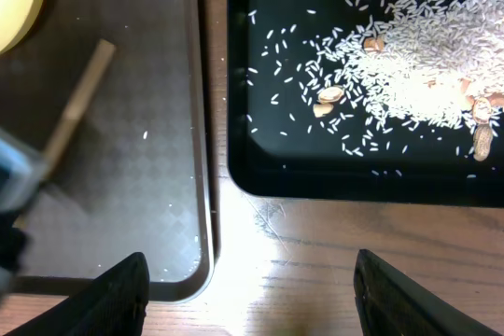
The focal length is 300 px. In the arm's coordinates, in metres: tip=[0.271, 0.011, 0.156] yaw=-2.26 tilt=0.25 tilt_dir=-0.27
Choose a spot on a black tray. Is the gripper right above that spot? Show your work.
Black tray: pixel (324, 182)
Spot straight below the gripper: (266, 167)
Offset right in the image ≈ 0.048 m
Offset up in the image ≈ -0.010 m
Image right, in the arm's axes = (cos(yaw), sin(yaw)) = (cos(-2.26), sin(-2.26)) = (-0.636, -0.772)
Image up, in the arm's axes = (-sin(yaw), cos(yaw)) = (0.772, -0.636)
Move = offset right × image right + offset up × image up = 0.048 × (-0.636, -0.772) + (-0.010) × (0.772, -0.636) = (-0.038, -0.031) m
Target = tip + move = (0.271, 0.011) + (-0.038, -0.031) = (0.233, -0.020) m
Length of the move = √((-0.038)² + (-0.031)²) = 0.049 m
Lined up (within 0.02 m)? 0.049 ≥ 0.02, so no
